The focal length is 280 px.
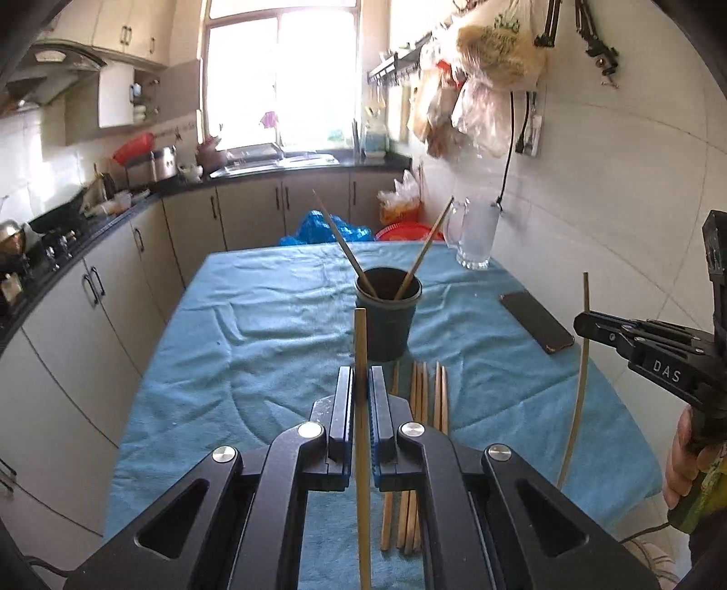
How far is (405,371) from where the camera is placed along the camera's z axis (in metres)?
0.35

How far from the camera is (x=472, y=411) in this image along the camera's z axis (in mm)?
299

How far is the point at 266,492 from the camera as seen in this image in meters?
0.05

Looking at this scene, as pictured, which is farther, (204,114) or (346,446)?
(204,114)

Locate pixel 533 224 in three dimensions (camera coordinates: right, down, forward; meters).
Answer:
(0.461, -0.209, 0.625)

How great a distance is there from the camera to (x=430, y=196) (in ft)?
4.05

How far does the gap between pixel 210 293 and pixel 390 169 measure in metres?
1.25

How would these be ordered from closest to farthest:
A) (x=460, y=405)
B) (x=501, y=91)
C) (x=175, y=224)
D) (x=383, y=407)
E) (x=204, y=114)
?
(x=383, y=407) → (x=460, y=405) → (x=501, y=91) → (x=175, y=224) → (x=204, y=114)

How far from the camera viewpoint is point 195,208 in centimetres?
129.8

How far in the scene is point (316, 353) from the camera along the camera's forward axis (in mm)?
372

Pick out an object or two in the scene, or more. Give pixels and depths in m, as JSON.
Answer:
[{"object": "blue cloth", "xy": [255, 327], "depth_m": 0.406}, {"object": "dark cup", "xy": [387, 318], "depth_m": 0.321}]

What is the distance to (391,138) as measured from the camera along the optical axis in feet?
5.09

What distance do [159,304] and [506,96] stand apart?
174.1cm

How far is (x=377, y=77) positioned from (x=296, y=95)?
600 millimetres

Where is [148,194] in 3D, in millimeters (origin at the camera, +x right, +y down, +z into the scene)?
(-1144, -578, 1093)

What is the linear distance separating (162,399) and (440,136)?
3.942 feet

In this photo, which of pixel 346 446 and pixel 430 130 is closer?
pixel 346 446

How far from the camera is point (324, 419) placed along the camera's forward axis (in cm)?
8.9
